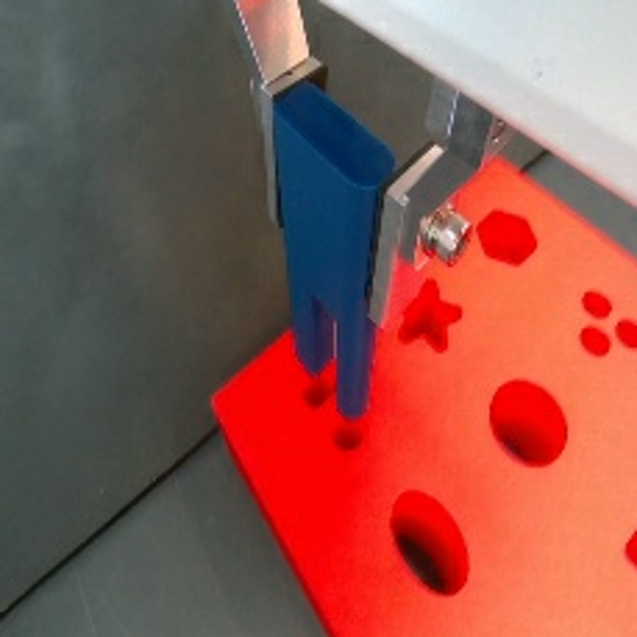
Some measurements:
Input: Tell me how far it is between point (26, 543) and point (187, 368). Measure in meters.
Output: 0.107 meters
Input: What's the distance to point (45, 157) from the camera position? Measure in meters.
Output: 0.219 meters
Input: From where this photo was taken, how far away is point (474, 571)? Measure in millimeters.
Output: 180 millimeters
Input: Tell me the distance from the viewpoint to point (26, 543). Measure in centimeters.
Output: 22.3 centimeters
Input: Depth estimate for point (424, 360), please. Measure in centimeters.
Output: 23.0 centimeters
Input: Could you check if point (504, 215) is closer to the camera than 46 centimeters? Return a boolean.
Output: true
